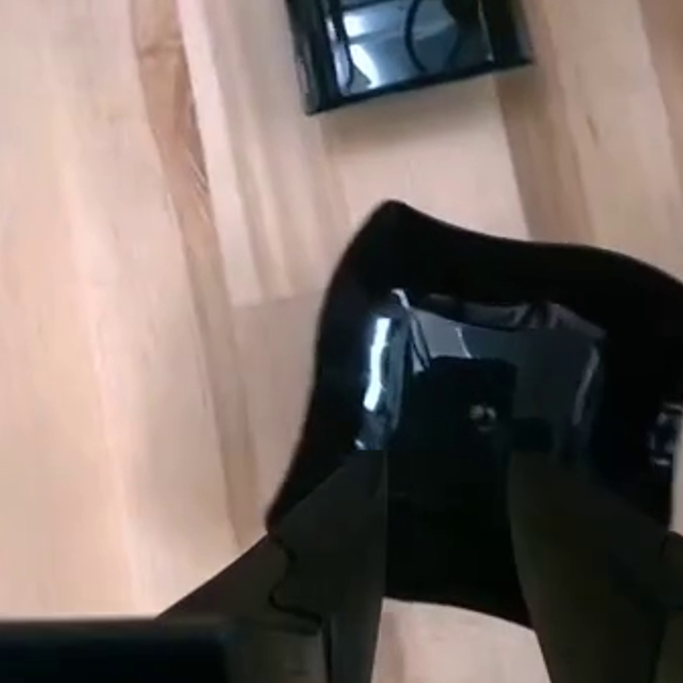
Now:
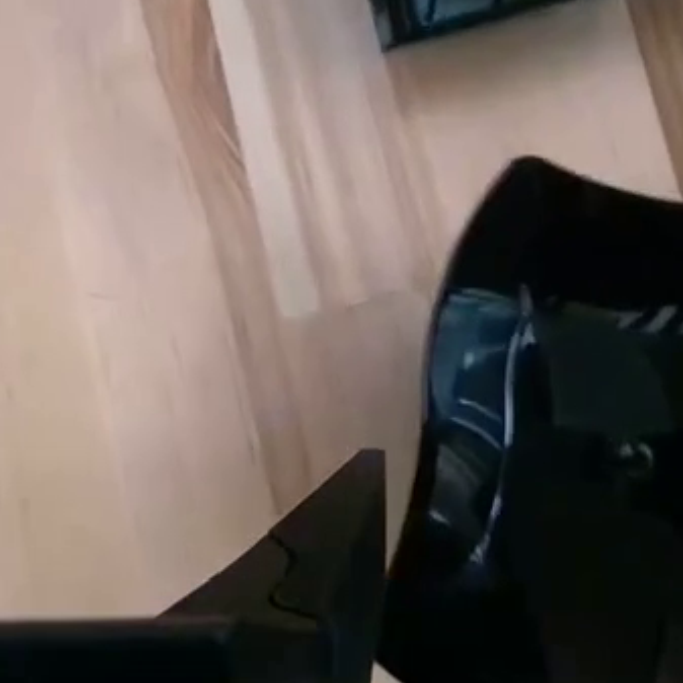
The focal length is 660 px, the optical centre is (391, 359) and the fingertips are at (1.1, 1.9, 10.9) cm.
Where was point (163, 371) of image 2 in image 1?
[142, 342]
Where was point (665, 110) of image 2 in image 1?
[518, 162]
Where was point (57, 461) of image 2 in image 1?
[62, 405]
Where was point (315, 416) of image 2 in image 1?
[254, 379]
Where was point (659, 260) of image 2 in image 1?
[486, 277]
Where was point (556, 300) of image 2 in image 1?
[427, 301]
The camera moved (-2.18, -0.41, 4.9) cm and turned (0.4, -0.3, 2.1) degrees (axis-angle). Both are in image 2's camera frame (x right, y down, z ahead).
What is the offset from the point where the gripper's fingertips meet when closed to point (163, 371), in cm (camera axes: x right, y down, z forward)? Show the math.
In image 1: (142, 342)
Lens distortion: small
Corrected for the turn = (142, 342) rotated by (-0.4, 0.3, -2.1) degrees = (146, 356)
Disparity in x = 146 - 163 = -17 px
Pixels from centre = 146 - 391 = -245 px
Depth = (focal length * move right - pixels from centre * move ahead) / disparity = (660 * (-2.18) - (-245) * 4.9) / (-17) = (-1438.8 - (-1200.5)) / (-17) = -238.3 / (-17) = 14.0 cm
Right of the camera = (x - centre x) * depth / focal length = (163 - 391) * 14.0 / 660 = -4.8 cm
Down from the camera = (y - centre y) * depth / focal length = (371 - 359) * 14.0 / 660 = 0.3 cm
From the fingertips = (right, down, depth) - fingertips = (-4.8, 0.3, 14.0) - (1.1, 1.9, 10.9) = (-5.9, -1.6, 3.1) cm
Would the fingertips close on that exact spot? no
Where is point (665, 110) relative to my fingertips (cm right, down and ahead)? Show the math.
In image 1: (518, 162)
Lens distortion: small
Corrected for the turn = (518, 162) rotated by (-0.4, 0.3, -2.1) degrees = (514, 162)
Disparity in x = 514 - 665 = -151 px
Pixels from centre = 514 - 391 = 123 px
Depth = (focal length * move right - pixels from centre * move ahead) / disparity = (660 * (-2.18) - 123 * 4.9) / (-151) = (-1438.8 - 602.7) / (-151) = -2041.5 / (-151) = 13.5 cm
Right of the camera = (x - centre x) * depth / focal length = (665 - 391) * 13.5 / 660 = 5.6 cm
Down from the camera = (y - centre y) * depth / focal length = (110 - 359) * 13.5 / 660 = -5.1 cm
From the fingertips = (right, down, depth) - fingertips = (5.6, -5.1, 13.5) - (1.1, 1.9, 10.9) = (4.5, -7.0, 2.6) cm
Would the fingertips close on that exact spot? no
